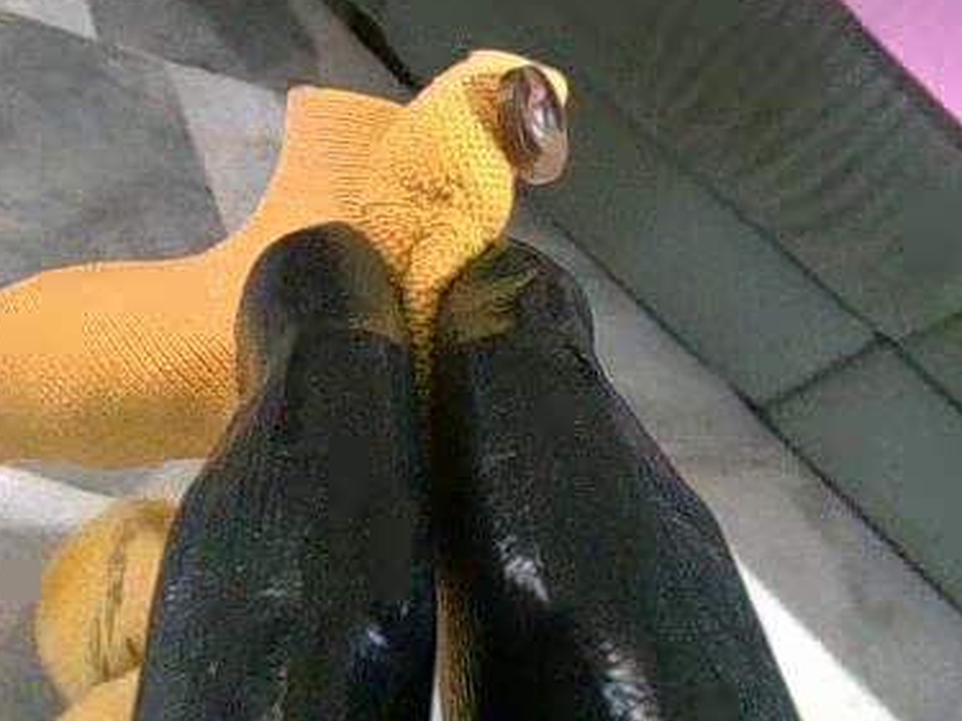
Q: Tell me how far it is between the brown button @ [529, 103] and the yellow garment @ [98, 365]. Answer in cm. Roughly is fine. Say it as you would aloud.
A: seven centimetres
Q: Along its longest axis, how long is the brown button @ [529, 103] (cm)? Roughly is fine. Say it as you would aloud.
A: one centimetre
